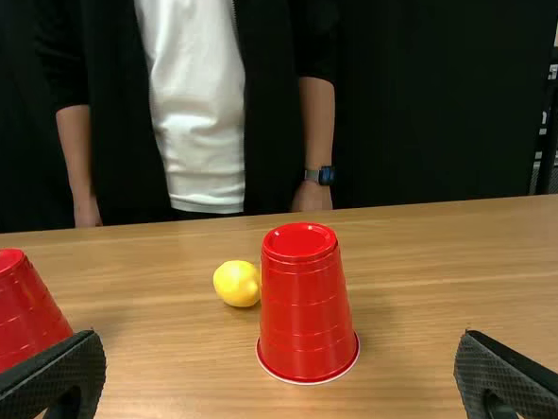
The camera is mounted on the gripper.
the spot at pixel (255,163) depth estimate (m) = 0.667
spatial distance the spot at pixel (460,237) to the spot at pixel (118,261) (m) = 0.491
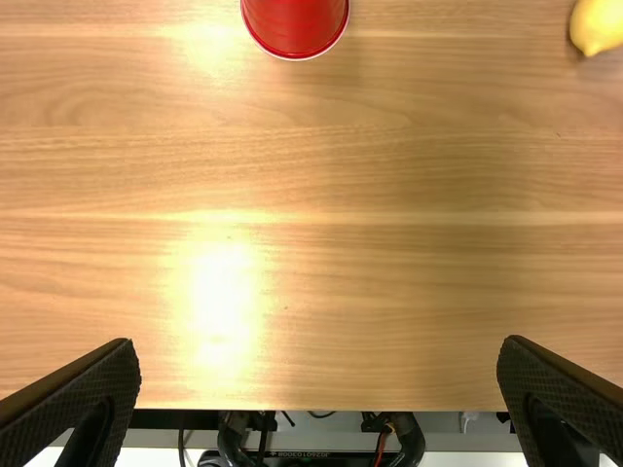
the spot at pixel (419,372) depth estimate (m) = 0.351
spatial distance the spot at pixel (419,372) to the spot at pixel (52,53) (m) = 0.435
